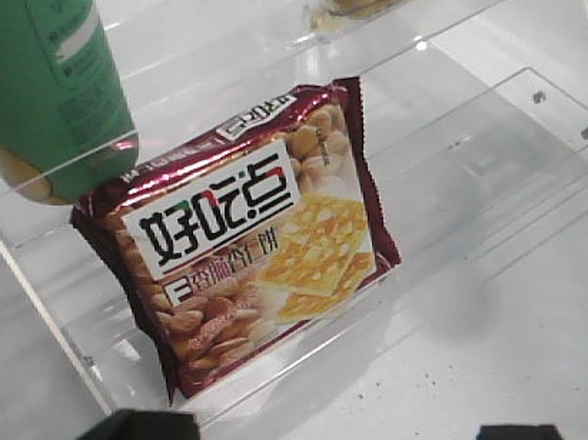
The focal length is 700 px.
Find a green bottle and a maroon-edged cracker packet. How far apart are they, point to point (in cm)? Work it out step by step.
Green bottle: pixel (22, 57), depth ≈ 26.3 cm
Maroon-edged cracker packet: pixel (235, 239), depth ≈ 32.5 cm
Difference across the image ≈ 9.3 cm
Depth difference = 32.5 − 26.3 = 6.2 cm
Straight-line distance = √(difference across the image² + depth difference²) = √(9.3² + 6.2²) = 11.2 cm
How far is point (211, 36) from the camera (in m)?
0.553
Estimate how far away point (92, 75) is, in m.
0.287
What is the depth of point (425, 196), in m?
0.462
